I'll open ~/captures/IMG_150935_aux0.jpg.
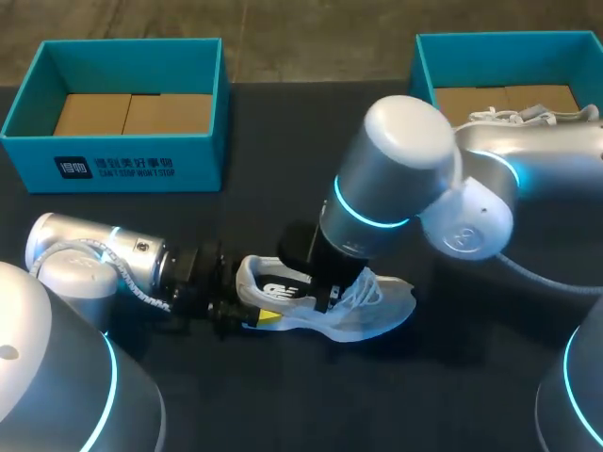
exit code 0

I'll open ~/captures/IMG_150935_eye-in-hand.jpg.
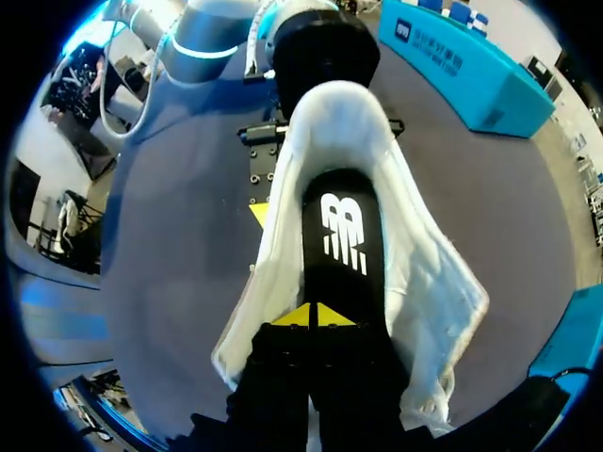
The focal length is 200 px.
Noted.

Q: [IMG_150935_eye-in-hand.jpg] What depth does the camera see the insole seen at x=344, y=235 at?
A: 13.7 cm
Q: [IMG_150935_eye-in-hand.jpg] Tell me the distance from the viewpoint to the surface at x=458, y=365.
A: 13.3 cm
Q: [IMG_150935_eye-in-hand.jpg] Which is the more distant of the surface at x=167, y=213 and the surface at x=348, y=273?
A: the surface at x=167, y=213
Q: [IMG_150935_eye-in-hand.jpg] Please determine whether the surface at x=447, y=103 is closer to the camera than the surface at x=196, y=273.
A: nope
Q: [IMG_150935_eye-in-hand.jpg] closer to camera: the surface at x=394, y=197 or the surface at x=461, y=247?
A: the surface at x=394, y=197
